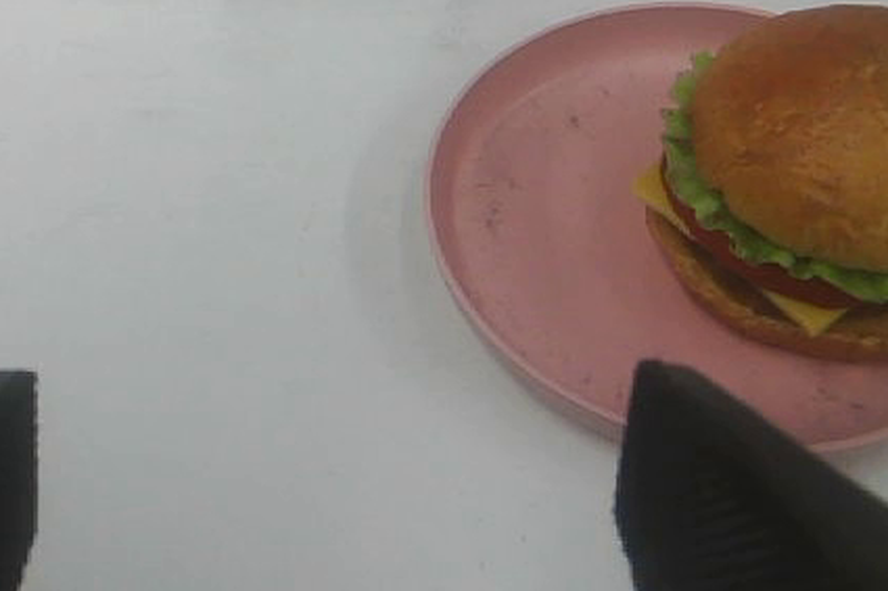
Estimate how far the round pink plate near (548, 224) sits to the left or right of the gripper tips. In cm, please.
Right by 9.5 cm
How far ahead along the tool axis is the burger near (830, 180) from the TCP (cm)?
Roughly 18.9 cm
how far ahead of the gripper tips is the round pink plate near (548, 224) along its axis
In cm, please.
Roughly 28.2 cm
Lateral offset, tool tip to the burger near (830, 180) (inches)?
Right by 6.1 in
